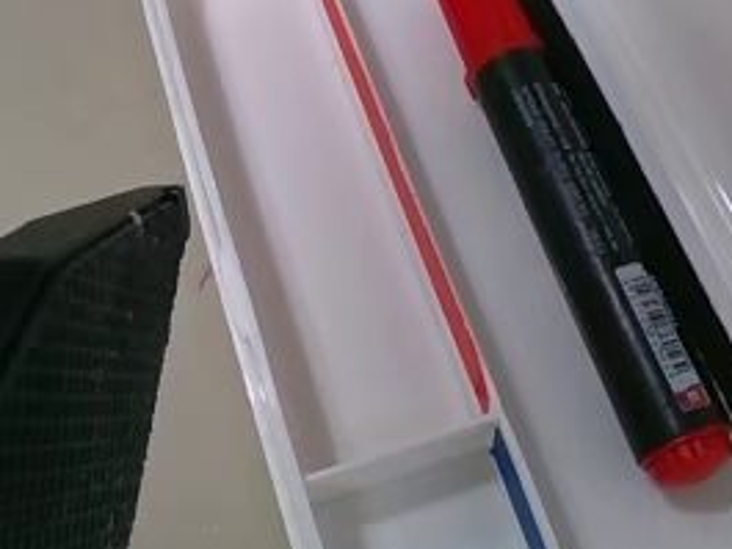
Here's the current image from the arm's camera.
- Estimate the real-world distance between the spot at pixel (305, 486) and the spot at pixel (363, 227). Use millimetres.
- 54 mm
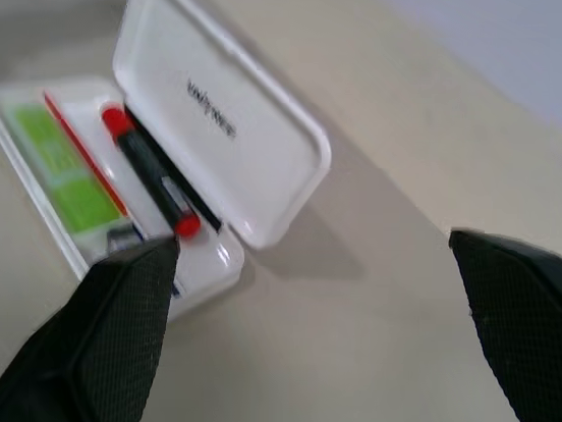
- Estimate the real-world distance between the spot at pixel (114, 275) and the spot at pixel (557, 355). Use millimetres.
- 75 mm
